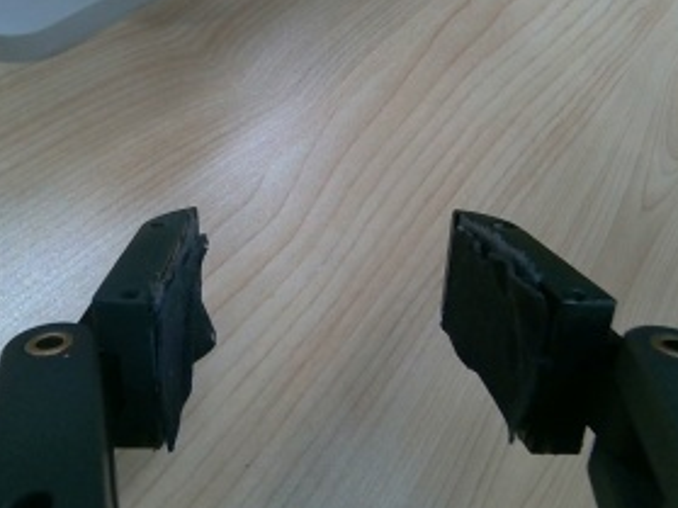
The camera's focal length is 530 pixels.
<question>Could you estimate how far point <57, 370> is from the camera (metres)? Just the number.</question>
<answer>0.061</answer>
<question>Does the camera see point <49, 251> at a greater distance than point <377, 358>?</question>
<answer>no</answer>
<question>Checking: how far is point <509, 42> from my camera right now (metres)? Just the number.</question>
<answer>0.261</answer>
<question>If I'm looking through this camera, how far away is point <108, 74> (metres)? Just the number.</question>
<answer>0.162</answer>
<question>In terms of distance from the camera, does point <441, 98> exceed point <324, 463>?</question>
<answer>yes</answer>
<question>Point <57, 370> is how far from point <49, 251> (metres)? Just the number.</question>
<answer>0.091</answer>
